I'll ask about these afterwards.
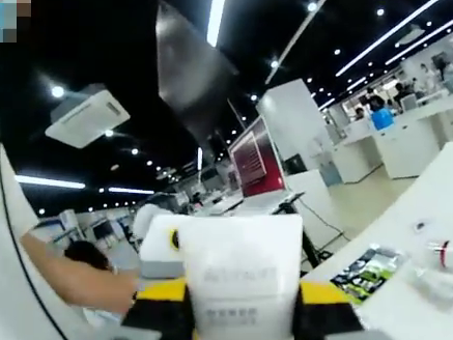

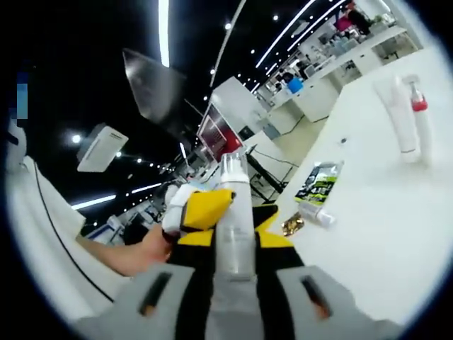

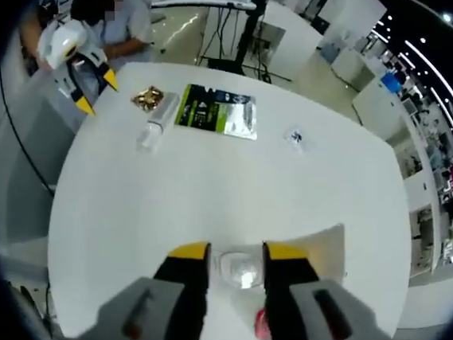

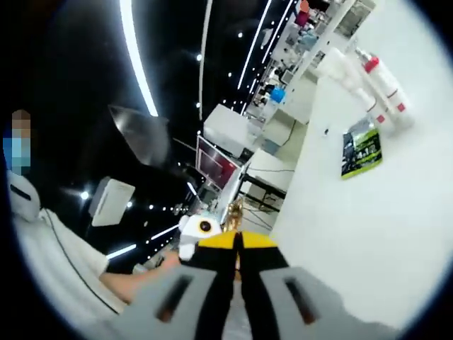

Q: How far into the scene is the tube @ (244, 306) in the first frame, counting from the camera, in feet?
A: 0.3
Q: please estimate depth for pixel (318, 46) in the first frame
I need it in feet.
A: 12.6
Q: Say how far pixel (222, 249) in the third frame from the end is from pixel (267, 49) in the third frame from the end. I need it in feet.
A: 20.0
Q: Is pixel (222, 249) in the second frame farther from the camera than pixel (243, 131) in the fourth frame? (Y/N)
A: N
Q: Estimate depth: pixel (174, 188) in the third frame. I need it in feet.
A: 0.8
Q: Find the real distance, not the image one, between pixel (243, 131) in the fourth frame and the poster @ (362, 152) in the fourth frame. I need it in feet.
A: 15.5
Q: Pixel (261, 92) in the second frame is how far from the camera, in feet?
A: 16.6
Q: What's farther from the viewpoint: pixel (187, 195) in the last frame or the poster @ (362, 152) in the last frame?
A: pixel (187, 195) in the last frame
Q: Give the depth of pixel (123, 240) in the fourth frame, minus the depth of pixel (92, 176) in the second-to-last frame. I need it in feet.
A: 9.0
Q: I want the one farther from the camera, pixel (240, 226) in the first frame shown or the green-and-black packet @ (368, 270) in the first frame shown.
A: green-and-black packet @ (368, 270) in the first frame shown
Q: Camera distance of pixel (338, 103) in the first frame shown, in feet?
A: 17.3
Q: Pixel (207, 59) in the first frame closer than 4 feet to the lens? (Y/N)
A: Y
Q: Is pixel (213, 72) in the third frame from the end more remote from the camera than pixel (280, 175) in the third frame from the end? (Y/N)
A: Y
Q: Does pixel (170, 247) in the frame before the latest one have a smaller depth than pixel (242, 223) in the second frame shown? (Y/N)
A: N
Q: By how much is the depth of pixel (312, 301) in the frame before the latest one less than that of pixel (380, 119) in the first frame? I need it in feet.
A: 8.1
